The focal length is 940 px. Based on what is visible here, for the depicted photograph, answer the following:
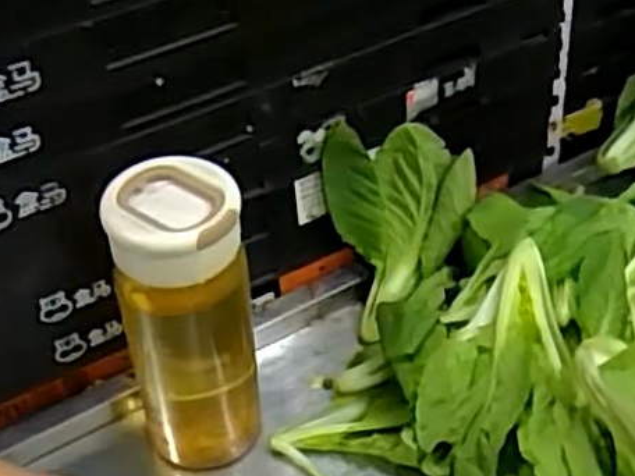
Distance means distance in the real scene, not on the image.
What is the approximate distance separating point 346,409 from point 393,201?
0.507 ft

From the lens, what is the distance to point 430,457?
0.522 m

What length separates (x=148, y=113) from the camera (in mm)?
544

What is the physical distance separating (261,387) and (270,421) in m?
0.031

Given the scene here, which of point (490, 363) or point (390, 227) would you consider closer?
point (490, 363)

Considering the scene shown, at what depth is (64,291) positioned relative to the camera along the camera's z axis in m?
0.579

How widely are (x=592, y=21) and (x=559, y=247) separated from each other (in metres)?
0.281

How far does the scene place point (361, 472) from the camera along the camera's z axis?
1.963 ft

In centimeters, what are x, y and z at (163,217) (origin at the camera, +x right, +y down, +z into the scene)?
(-7.9, -1.0, 48.7)

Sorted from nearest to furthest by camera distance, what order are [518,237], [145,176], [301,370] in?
1. [145,176]
2. [518,237]
3. [301,370]

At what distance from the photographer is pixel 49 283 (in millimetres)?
570

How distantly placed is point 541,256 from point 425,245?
0.102m

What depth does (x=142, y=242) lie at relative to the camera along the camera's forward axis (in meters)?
0.468

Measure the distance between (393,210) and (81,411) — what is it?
0.834ft

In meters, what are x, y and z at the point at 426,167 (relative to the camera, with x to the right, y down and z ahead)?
(0.077, -0.049, 0.659)

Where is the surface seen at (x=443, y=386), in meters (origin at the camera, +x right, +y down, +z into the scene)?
(0.072, 0.085, 0.537)

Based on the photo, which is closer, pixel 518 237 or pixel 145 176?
pixel 145 176

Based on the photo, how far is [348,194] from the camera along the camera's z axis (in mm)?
642

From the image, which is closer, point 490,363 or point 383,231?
point 490,363

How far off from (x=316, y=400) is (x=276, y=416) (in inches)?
1.16

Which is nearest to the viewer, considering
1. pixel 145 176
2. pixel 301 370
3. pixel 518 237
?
pixel 145 176

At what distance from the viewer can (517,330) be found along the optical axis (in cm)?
53.7

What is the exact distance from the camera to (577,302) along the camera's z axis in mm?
555
